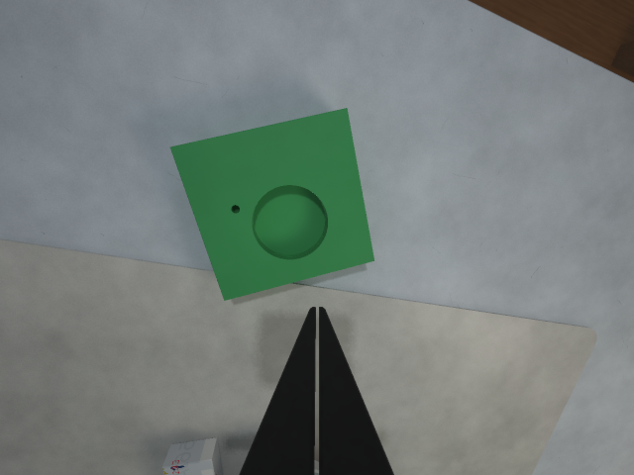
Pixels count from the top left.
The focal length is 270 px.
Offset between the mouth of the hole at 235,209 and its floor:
0.6 centimetres
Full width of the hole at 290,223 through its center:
5.1 centimetres
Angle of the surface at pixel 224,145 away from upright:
90°
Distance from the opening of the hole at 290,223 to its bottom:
1.2 centimetres
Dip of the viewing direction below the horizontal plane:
74°
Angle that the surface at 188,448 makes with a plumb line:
0°
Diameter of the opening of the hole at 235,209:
0.5 centimetres
